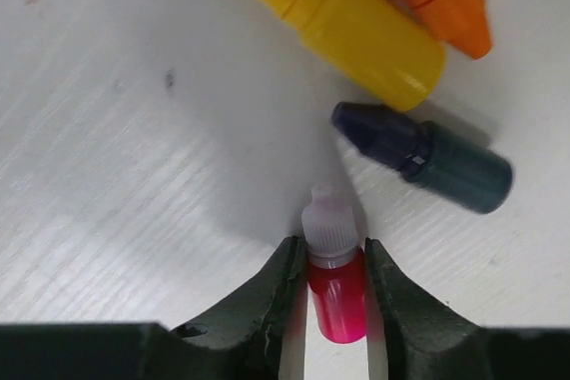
Moving sideways at a steady speed, the orange cap at x=446, y=0 would exit the picture quickest by heading which way, right or left?
Answer:
right
False or true: from the camera, it is false that the orange cap at x=446, y=0 is right of the ribbed white cap at x=331, y=237?
Answer:
false
